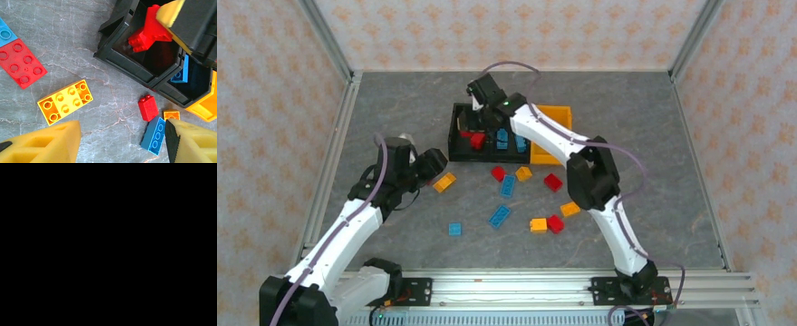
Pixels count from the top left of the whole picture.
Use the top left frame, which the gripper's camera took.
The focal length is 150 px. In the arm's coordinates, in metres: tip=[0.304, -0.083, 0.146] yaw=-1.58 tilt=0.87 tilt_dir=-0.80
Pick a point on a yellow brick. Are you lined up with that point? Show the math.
Yellow brick: pixel (65, 102)
Going straight down, the gripper lands at: (62, 108)
Error right in the picture ≈ 0.004 m
Error up in the picture ≈ 0.008 m
Picture right, in the arm's axes = (cos(yaw), sin(yaw)) = (cos(-1.58), sin(-1.58)) = (-0.009, -1.000)
Picture up, in the arm's axes = (-sin(yaw), cos(yaw)) = (1.000, -0.009)
Move = error right × picture right + error up × picture up = 0.004 × (-0.009, -1.000) + 0.008 × (1.000, -0.009) = (0.008, -0.004) m
New position = tip + move = (0.304, -0.083) + (0.008, -0.004) = (0.312, -0.087) m
Length of the move = √(0.008² + (-0.004)²) = 0.009 m
Lined up (within 0.02 m)? 0.009 < 0.02, so yes
